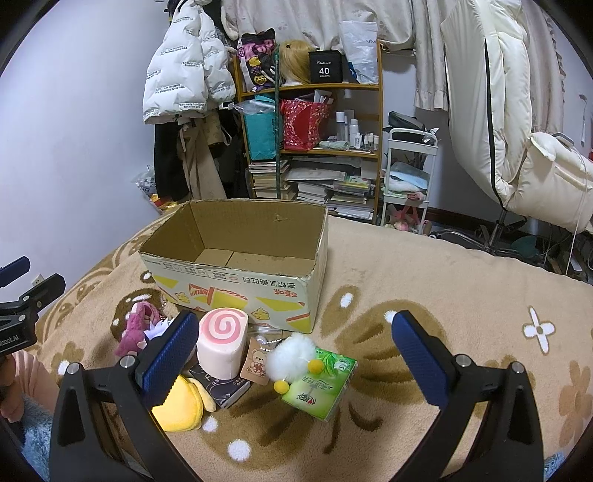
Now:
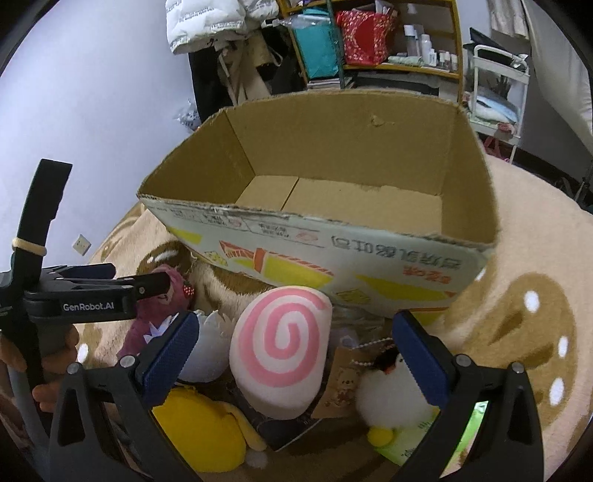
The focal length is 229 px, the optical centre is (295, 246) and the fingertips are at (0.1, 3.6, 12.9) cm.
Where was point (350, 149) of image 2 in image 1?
[264, 234]
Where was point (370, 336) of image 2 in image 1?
[273, 339]
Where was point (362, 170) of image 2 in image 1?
[270, 247]
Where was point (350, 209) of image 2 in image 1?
[259, 267]
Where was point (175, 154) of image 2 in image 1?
[158, 230]
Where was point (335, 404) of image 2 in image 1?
[254, 371]
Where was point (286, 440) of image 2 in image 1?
[227, 398]
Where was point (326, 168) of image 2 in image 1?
[249, 246]
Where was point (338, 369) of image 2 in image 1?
[253, 350]
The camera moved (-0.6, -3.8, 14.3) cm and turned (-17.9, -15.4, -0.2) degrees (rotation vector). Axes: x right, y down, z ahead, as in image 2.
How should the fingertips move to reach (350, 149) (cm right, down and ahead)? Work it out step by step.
Same point in image 1: (264, 234)
Lens distortion: too large to triangulate
Estimated depth ≈ 21.0 cm
Right of the camera ≈ 5.4 cm
Down from the camera ≈ -9.6 cm
Offset = (right, down, depth) − fingertips = (5.4, -9.6, 21.0) − (0.1, 3.6, 12.9) = (5.3, -13.2, 8.1) cm
If I closed now, would that point be between the fingertips? no
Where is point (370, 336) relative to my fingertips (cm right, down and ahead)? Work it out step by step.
Same point in image 1: (273, 339)
Lens distortion: small
Without the rotation = (273, 339) rotated by (17.9, 15.4, 0.2) degrees = (335, 263)
Disparity in y = 263 − 336 = -73 px
Pixels from centre = 263 − 246 = 17 px
Depth = (focal length × move down − pixels from centre × move ahead) ÷ disparity = (229 × (-3.8) − 17 × 14.3) ÷ (-73) = (-870.2 − 243.1) ÷ (-73) = -1113.3 ÷ (-73) = 15.3 cm
Right of the camera ≈ 5.5 cm
Down from the camera ≈ 6.6 cm
Offset = (right, down, depth) − fingertips = (5.5, 6.6, 15.3) − (0.1, 3.6, 12.9) = (5.4, 3.0, 2.4) cm
If I closed now, would that point be between the fingertips? no
